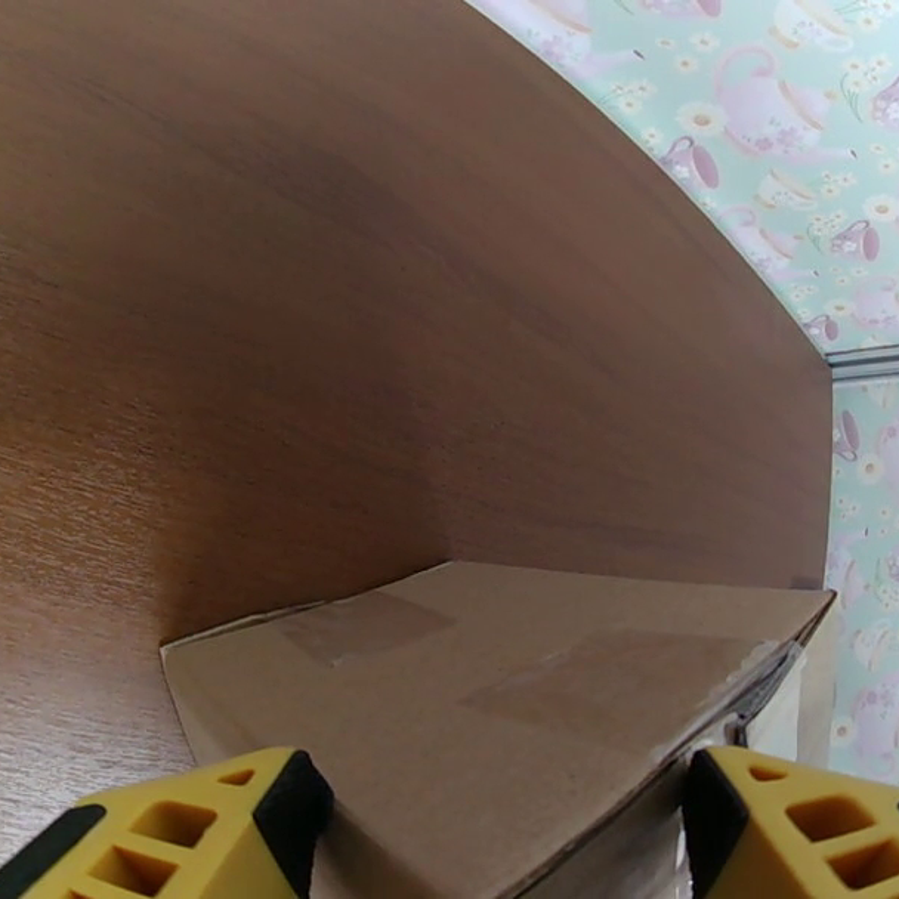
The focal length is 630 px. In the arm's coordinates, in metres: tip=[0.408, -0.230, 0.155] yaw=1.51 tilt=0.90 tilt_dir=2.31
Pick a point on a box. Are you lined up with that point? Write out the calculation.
Box: at (497, 719)
Spot straight below the gripper: (520, 772)
Gap right in the image ~ 0.013 m, ignoring height (the point only appears left of the landing spot because of the viewpoint)
Gap up in the image ~ 0.002 m
Image right, in the arm's axes = (cos(yaw), sin(yaw)) = (cos(1.51), sin(1.51)) = (0.061, 0.998)
Image up, in the arm's axes = (-sin(yaw), cos(yaw)) = (-0.998, 0.061)
Move = gap right * image right + gap up * image up = 0.013 * (0.061, 0.998) + 0.002 * (-0.998, 0.061) = (-0.001, 0.013) m
Target = tip + move = (0.408, -0.230) + (-0.001, 0.013) = (0.407, -0.217) m
Distance to move = sqrt((-0.001)**2 + 0.013**2) = 0.013 m
Lined up (within 0.02 m)? 0.013 < 0.02, so yes
